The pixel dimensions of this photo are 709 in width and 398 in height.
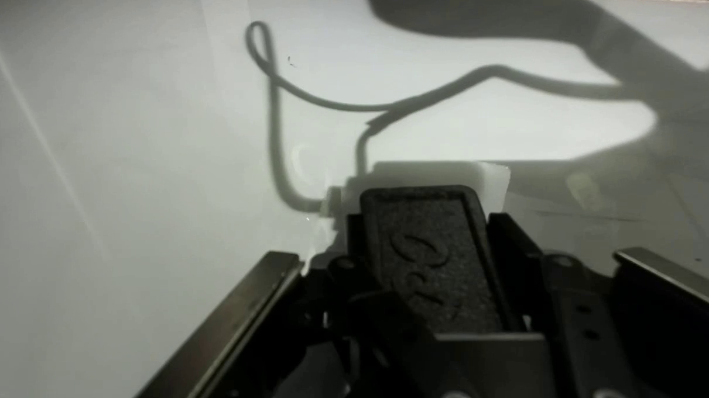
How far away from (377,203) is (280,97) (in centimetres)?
20.0

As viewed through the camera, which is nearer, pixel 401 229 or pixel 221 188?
pixel 401 229

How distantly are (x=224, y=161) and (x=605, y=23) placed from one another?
0.420 metres

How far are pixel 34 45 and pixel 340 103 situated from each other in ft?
1.120

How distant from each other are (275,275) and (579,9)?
51.4cm

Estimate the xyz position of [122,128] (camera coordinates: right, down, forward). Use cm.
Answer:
(-16.7, -5.1, 30.9)

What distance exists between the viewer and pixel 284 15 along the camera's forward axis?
0.479m

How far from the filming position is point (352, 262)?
4.88 inches

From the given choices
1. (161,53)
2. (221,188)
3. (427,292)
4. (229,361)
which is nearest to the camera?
(229,361)

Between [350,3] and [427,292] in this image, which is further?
[350,3]

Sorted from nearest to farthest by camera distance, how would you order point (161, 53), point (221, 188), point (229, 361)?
point (229, 361) → point (221, 188) → point (161, 53)

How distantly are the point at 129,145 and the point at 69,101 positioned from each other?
9.8 centimetres

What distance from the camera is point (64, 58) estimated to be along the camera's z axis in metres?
0.409

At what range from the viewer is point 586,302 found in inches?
3.92

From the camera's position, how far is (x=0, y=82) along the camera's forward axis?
14.89 inches

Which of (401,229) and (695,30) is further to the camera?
(695,30)

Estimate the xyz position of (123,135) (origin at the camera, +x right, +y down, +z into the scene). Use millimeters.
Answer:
(-163, -45, 303)

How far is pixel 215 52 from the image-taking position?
0.404 meters

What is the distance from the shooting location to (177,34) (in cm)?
44.0

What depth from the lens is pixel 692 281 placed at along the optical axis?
0.114 m

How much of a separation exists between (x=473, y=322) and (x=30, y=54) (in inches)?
19.32

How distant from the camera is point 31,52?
1.391 ft

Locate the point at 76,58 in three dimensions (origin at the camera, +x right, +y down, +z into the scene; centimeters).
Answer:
(-26.3, -13.4, 40.7)
